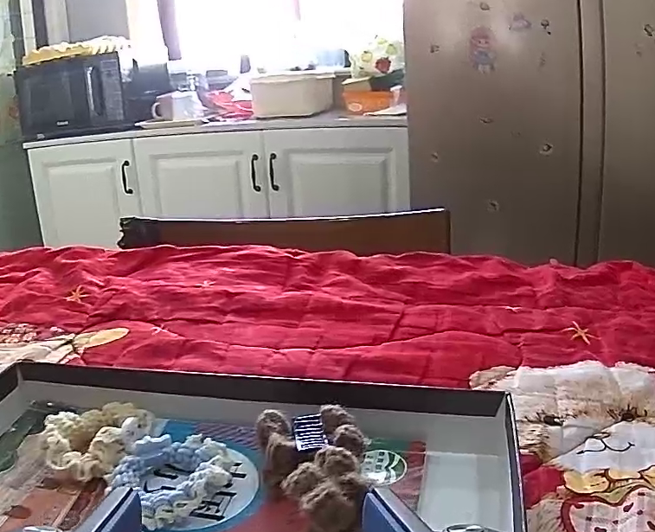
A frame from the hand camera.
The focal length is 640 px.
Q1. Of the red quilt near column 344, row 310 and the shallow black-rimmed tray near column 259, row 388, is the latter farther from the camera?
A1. No.

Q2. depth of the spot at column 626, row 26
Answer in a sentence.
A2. Measured from the camera, the spot at column 626, row 26 is 1.23 m away.

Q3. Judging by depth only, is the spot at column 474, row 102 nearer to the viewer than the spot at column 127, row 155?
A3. Yes.

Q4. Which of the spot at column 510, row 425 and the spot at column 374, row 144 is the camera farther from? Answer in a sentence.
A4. As for the spot at column 510, row 425 and the spot at column 374, row 144, the farther away is the spot at column 374, row 144.

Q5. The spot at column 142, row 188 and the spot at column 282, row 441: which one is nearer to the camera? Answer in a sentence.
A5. The nearer to the camera, of the spot at column 142, row 188 and the spot at column 282, row 441, is the spot at column 282, row 441.

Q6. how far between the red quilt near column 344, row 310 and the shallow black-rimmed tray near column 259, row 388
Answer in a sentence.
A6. Between the red quilt near column 344, row 310 and the shallow black-rimmed tray near column 259, row 388, the distance is 0.19 m.

